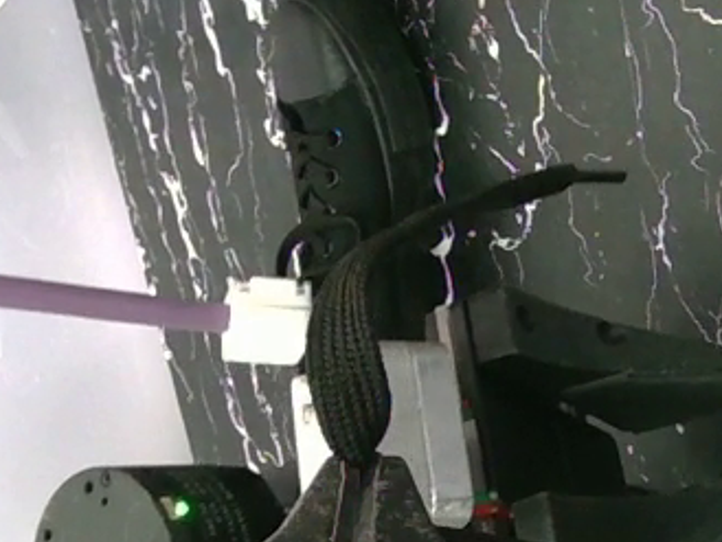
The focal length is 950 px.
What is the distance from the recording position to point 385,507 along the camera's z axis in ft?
0.374

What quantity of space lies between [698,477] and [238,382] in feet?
1.279

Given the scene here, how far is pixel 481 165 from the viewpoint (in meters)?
0.419

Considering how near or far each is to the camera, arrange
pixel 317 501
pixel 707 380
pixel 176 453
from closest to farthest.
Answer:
pixel 317 501
pixel 707 380
pixel 176 453

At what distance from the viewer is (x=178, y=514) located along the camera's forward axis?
0.243 metres

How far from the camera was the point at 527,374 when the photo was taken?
0.256 m

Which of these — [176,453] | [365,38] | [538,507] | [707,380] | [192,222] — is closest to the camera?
[538,507]

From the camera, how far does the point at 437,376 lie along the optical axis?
226 millimetres

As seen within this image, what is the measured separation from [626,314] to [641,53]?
98 mm

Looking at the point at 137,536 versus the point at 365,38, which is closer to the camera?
the point at 137,536

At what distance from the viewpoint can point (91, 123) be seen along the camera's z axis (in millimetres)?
794

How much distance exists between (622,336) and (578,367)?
0.077 feet

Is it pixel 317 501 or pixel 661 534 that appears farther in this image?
pixel 661 534

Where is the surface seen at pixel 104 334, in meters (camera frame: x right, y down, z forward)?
(-0.210, 0.054, 0.792)

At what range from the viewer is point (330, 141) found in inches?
16.88

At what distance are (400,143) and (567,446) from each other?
0.189 metres

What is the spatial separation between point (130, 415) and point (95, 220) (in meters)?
0.163

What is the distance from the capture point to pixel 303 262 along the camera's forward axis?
1.479 feet

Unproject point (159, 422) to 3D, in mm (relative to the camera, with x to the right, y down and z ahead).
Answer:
(-171, 130, 813)

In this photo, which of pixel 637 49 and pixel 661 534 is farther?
pixel 637 49

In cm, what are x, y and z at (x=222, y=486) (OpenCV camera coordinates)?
(-3.9, 6.1, 26.6)

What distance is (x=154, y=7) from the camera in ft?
2.107

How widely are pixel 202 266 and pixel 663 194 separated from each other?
1.327 feet
